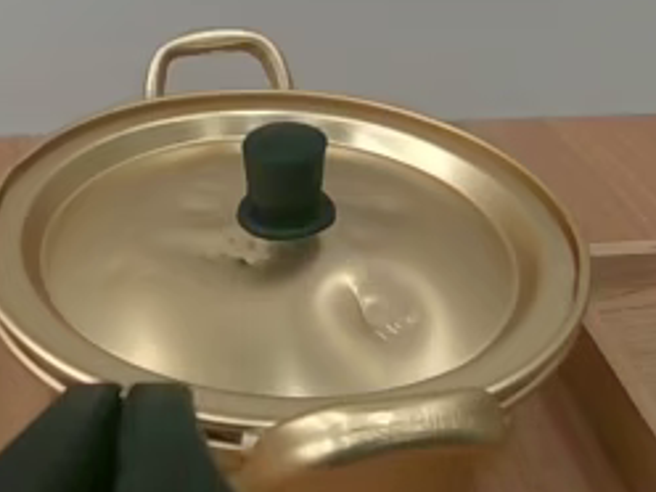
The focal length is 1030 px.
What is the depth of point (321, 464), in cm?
19.5
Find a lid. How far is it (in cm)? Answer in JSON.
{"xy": [287, 252], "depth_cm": 27.4}
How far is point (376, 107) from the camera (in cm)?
35.2
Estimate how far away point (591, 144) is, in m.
0.49
